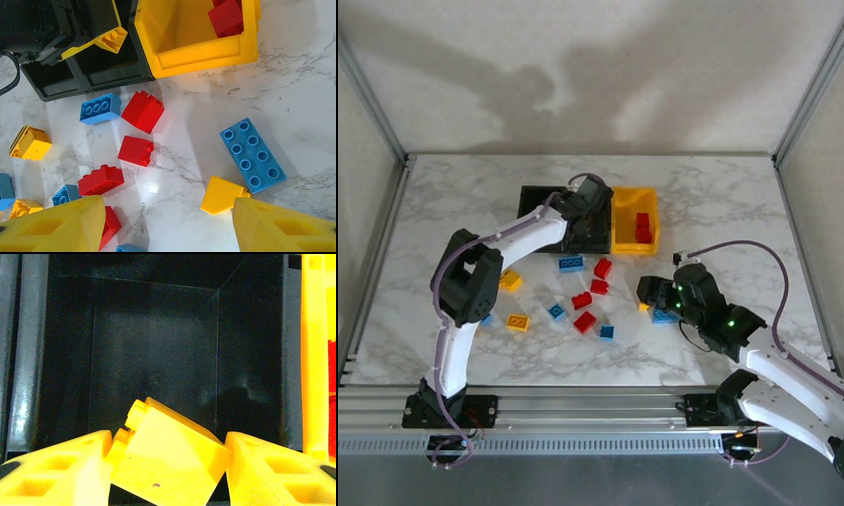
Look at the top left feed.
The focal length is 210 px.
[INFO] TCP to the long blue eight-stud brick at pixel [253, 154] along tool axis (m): 0.09
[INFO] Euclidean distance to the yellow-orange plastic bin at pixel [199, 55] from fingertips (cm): 18
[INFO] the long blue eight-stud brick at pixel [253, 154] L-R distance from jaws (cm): right: 7
